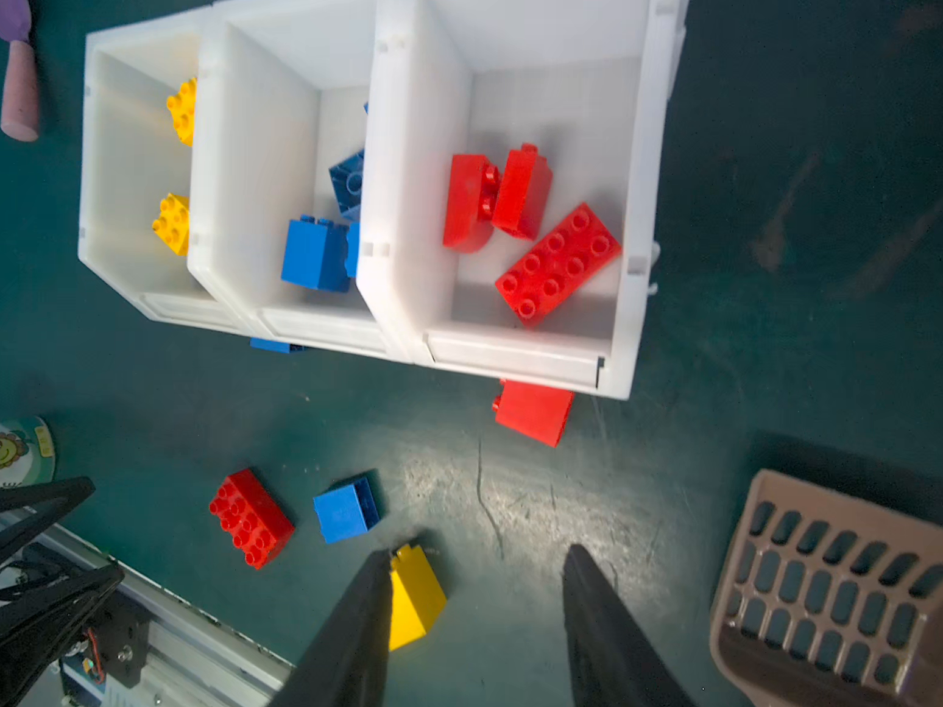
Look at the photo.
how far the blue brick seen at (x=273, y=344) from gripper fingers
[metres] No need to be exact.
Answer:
0.26
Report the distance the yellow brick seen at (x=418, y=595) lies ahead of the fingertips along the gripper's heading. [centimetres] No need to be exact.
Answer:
10
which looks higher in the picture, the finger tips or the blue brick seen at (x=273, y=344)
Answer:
the blue brick seen at (x=273, y=344)
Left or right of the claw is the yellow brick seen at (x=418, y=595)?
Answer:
left
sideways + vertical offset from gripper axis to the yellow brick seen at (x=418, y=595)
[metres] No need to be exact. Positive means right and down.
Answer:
[-0.03, 0.16]
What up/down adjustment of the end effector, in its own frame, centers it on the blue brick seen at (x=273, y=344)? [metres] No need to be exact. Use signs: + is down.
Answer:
0.05
